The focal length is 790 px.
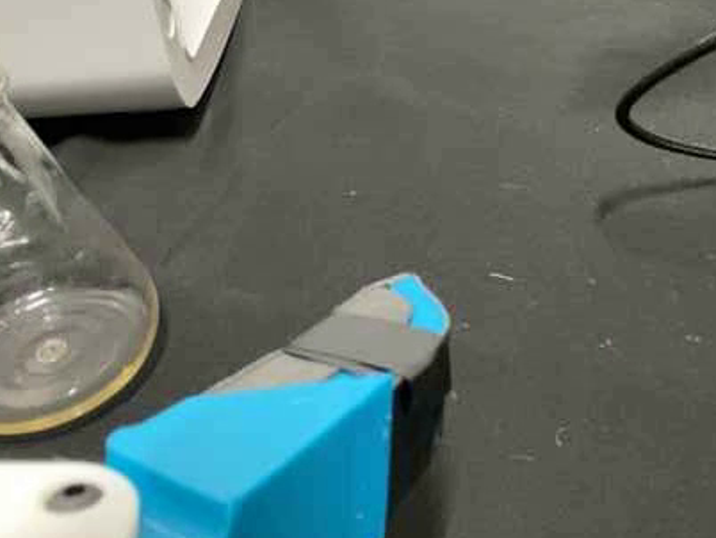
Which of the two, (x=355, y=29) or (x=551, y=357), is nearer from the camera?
(x=551, y=357)

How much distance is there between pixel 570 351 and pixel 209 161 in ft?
0.644

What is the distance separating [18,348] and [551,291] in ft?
0.582

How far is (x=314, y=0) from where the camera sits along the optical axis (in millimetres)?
537

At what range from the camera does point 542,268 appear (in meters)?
0.295

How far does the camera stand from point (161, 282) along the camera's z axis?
306 millimetres

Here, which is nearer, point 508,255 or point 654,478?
point 654,478

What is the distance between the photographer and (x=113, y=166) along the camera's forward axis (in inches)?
14.92

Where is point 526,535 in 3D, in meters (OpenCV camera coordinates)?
(0.042, 0.068, 0.213)

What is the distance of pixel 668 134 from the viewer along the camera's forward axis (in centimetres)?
36.0

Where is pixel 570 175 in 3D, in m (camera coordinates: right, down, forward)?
(0.089, -0.040, 0.342)

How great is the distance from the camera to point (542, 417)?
0.242 m

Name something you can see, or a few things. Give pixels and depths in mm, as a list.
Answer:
- flask (15, 275): 225 mm

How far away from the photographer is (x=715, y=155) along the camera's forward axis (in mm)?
341

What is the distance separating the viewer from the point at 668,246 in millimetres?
299

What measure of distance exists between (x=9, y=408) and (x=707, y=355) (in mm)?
213

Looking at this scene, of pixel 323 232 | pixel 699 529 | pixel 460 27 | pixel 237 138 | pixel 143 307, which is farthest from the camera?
pixel 460 27

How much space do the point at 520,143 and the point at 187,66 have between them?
0.168 m
